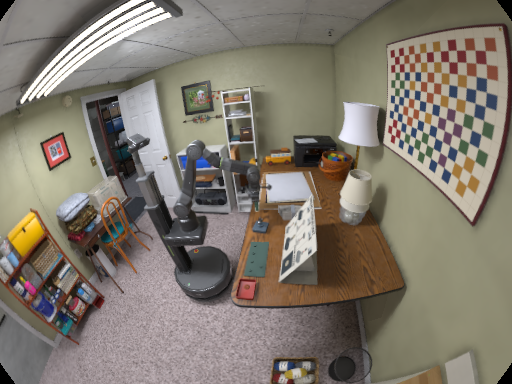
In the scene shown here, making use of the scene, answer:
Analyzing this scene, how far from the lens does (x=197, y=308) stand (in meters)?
1.43

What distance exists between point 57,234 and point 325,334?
2.80 m

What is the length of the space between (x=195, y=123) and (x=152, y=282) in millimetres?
2124

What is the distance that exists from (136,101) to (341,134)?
2592 mm

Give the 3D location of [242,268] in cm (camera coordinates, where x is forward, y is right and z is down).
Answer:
(93.7, -7.2, 41.1)

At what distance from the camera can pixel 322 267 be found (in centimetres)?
88.4

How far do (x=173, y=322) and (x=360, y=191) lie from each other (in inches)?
72.22

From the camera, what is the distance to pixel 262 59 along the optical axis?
6.111 feet

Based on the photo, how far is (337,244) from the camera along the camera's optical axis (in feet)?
3.30

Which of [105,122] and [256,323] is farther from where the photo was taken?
[105,122]

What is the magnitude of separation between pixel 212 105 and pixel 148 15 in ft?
5.96

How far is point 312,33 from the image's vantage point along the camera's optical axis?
1302 mm

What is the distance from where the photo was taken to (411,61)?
50.5cm

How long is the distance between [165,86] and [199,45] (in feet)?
3.18

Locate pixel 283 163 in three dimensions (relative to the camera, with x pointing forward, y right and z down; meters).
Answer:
(2.105, 0.317, -0.328)

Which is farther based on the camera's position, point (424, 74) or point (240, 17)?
point (240, 17)

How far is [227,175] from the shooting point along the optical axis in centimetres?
251.3

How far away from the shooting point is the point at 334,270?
854 millimetres

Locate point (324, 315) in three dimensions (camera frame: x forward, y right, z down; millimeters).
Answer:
(1269, 586, 1057)

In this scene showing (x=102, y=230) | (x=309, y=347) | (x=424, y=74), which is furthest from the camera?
(x=102, y=230)

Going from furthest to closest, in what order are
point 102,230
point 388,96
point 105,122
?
1. point 105,122
2. point 102,230
3. point 388,96

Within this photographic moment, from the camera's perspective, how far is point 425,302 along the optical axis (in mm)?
485

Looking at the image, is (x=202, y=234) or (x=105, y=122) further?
(x=105, y=122)
